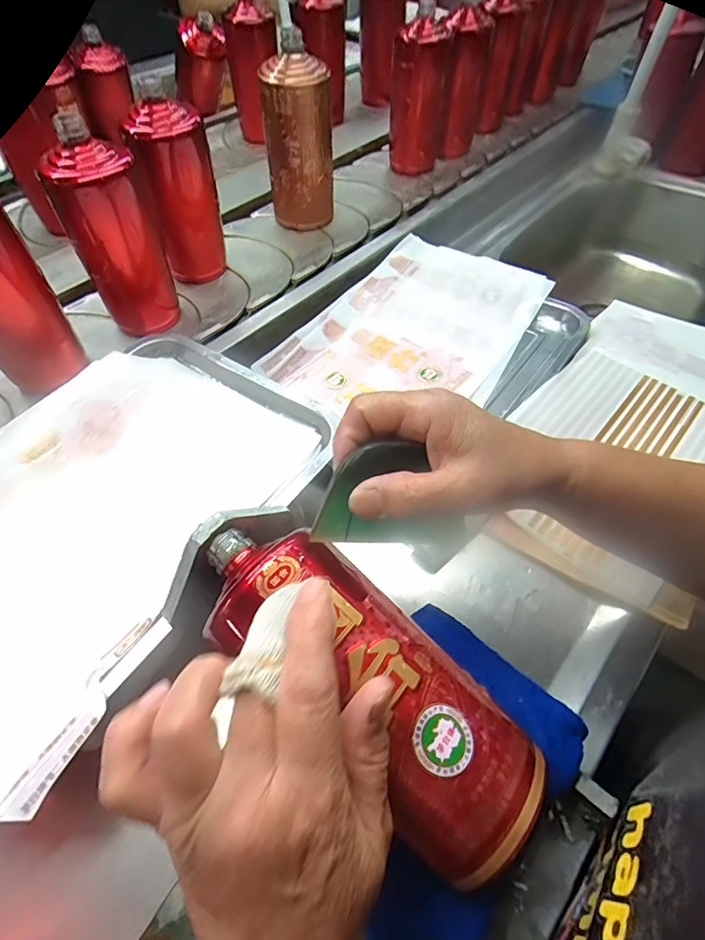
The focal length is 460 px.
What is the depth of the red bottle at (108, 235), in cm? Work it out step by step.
Edges: (57, 111), (168, 330)
True size ≈ 25.6 cm
Size in the image = √((168 - 57)² + (330 - 111)²) = 246 px
Distance from the camera = focal length · true size / size in the image = 460 · 25.6 / 246 = 47.9 cm
